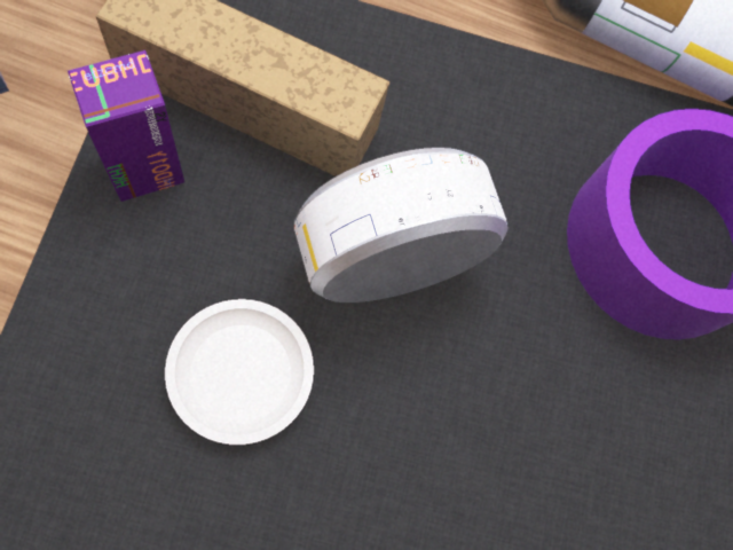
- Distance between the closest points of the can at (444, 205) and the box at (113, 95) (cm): 6
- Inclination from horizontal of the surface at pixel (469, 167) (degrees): 36
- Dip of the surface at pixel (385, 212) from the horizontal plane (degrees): 19
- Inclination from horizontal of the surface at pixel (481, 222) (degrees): 55
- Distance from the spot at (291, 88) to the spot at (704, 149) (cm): 20
